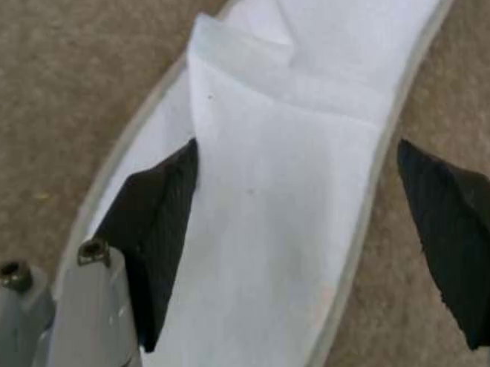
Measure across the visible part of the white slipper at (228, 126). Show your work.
Actual size ~ 11.1 cm
Endpoints: (148, 97), (375, 179)
Size in pixels = sqrt((375 - 148)**2 + (179 - 97)**2) = 241 px
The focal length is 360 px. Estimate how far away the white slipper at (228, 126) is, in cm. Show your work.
Distance = focal length * actual size / size in pixels = 360 * 11.1 / 241 = 16.6 cm
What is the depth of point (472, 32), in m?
0.18
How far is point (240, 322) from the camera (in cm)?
15.3
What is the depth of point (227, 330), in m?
0.15
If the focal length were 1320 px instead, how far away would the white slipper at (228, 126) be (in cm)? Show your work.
Distance = focal length * actual size / size in pixels = 1320 * 11.1 / 241 = 60.8 cm
